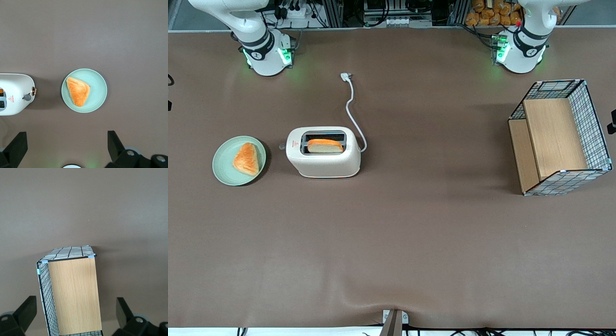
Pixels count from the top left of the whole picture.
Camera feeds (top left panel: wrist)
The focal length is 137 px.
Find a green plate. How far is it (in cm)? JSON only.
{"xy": [98, 79], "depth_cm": 59.5}
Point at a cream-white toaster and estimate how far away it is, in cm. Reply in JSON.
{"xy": [15, 91], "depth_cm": 45.8}
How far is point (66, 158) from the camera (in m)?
0.68
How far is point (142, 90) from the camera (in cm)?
61.4
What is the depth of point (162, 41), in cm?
57.8
